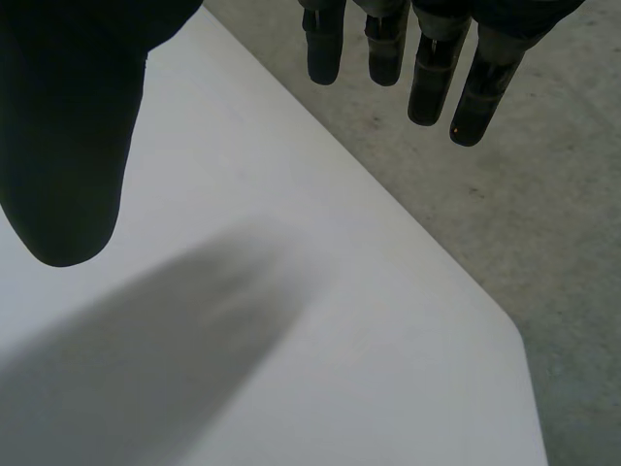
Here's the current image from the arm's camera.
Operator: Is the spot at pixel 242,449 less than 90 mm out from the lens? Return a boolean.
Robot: false
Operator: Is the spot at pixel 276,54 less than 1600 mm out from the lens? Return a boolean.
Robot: true
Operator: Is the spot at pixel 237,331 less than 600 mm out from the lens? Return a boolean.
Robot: true
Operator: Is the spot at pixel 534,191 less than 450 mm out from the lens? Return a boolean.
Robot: false
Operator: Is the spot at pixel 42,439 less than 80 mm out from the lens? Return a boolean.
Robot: false
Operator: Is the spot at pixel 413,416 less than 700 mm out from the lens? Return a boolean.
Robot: true
